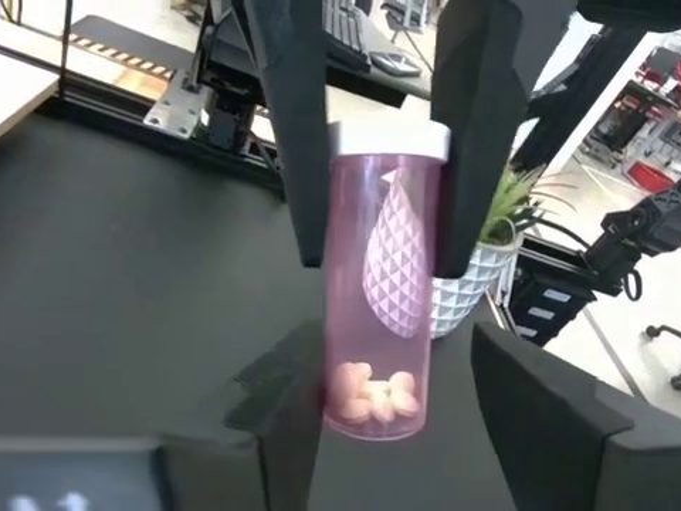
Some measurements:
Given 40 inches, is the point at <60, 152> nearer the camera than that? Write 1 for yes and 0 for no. 1
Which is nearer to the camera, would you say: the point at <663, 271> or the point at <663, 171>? the point at <663, 271>
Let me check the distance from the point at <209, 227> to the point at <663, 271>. 154.0 inches
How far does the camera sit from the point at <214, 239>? 17.5 inches
